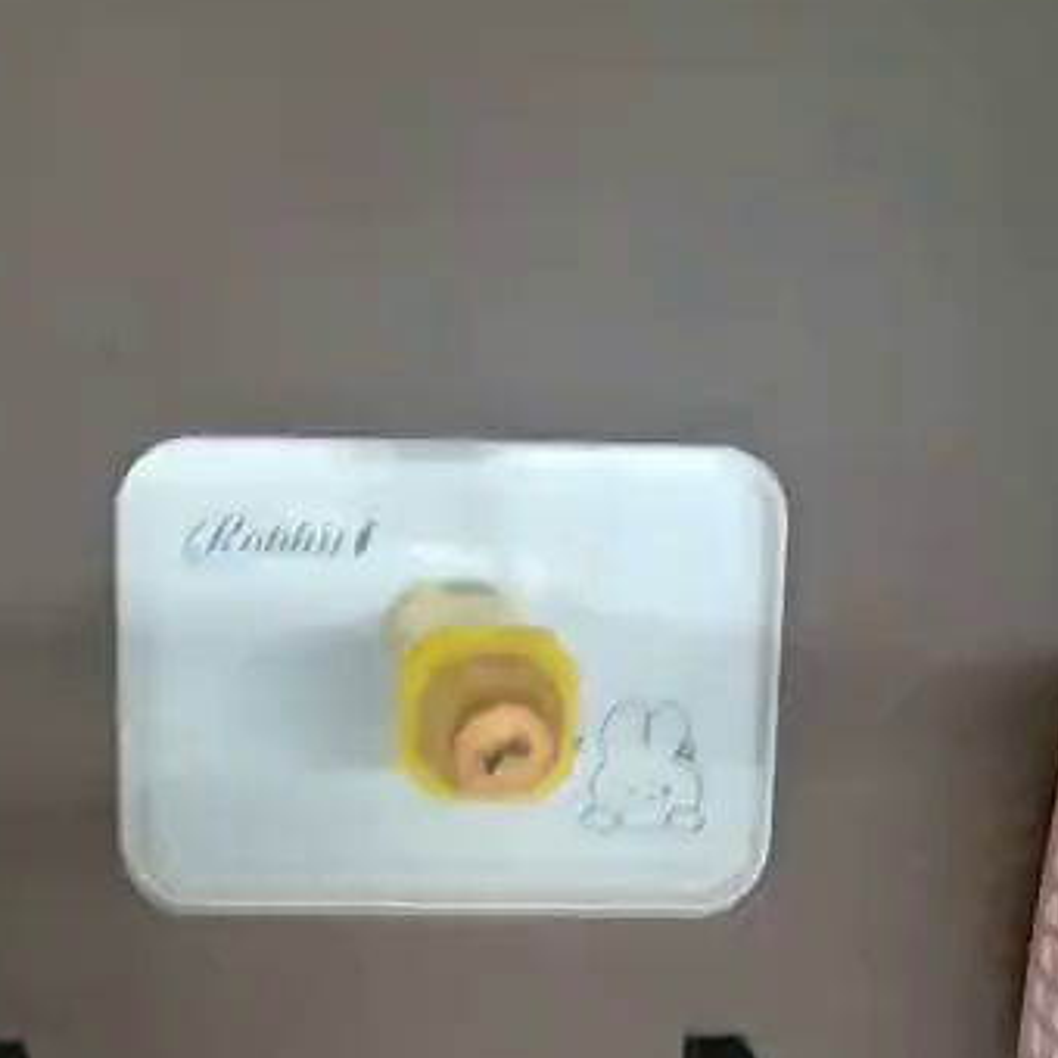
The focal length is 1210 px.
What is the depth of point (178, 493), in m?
0.555
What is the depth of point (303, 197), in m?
0.542
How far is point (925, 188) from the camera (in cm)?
54.8
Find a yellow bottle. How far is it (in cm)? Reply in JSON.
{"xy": [486, 686], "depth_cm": 37.3}
